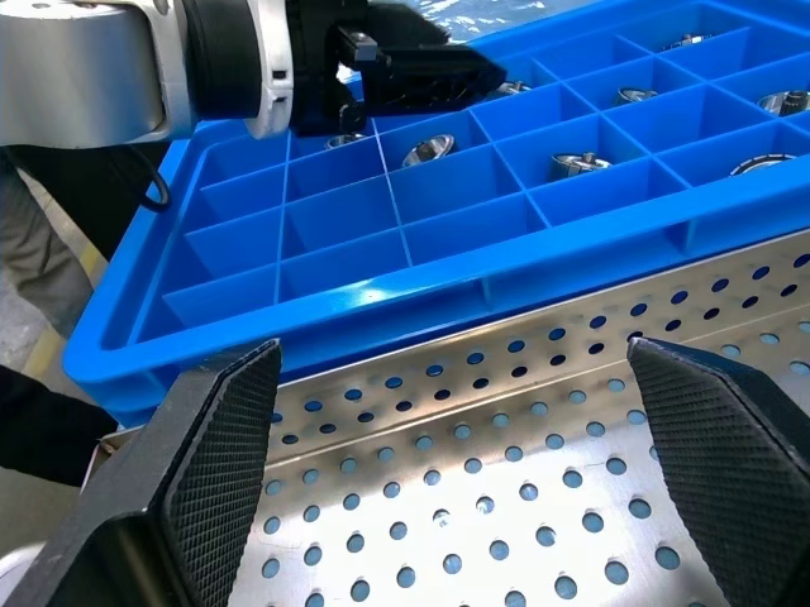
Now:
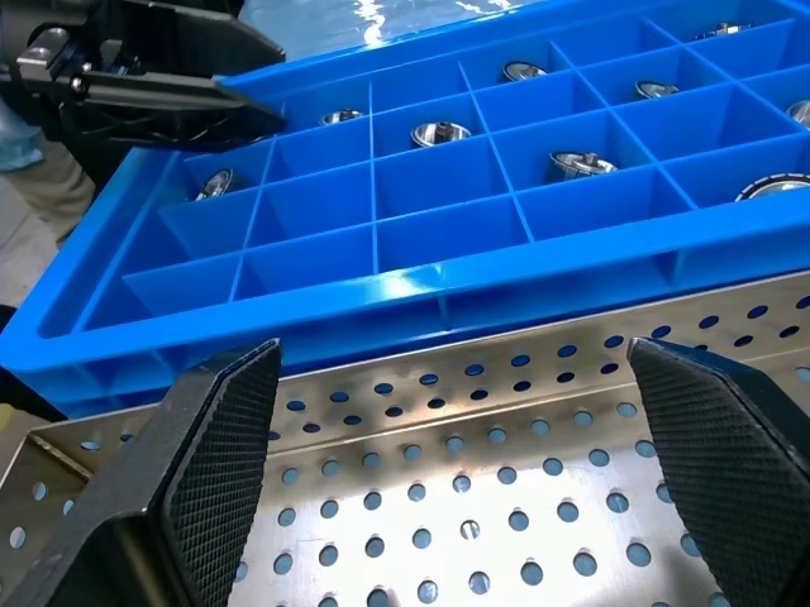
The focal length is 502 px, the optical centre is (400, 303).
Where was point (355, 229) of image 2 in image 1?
[384, 234]
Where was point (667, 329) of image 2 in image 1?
[684, 294]
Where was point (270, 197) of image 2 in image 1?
[292, 214]
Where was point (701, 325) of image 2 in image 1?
[714, 289]
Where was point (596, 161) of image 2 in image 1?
[594, 159]
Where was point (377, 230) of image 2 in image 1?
[405, 233]
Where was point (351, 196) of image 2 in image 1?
[369, 208]
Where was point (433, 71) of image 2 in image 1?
hidden
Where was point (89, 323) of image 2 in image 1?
[140, 336]
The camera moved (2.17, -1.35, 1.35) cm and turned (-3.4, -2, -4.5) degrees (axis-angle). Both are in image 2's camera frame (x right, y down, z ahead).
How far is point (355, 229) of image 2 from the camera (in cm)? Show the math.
Match in image 1: (384, 234)
Lens distortion: small
With the camera's turn undone = (384, 234) rotated by (3.4, 2, 4.5) degrees = (408, 203)
Parallax in x = 408 - 355 = 53 px
Pixels from centre = 408 - 400 = 8 px
Depth = (focal length * move right - pixels from centre * move ahead) / parallax = (502 * 2.17 - 8 * 1.35) / 53 = (1089.34 - 10.8) / 53 = 1078.54 / 53 = 20.3 cm
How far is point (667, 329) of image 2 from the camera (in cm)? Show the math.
Match in image 1: (684, 294)
Lens distortion: small
With the camera's turn undone = (684, 294) rotated by (3.4, 2, 4.5) degrees = (709, 287)
Parallax in x = 709 - 667 = 42 px
Pixels from centre = 709 - 400 = 309 px
Depth = (focal length * move right - pixels from centre * move ahead) / parallax = (502 * 2.17 - 309 * 1.35) / 42 = (1089.34 - 417.15) / 42 = 672.19 / 42 = 16.0 cm
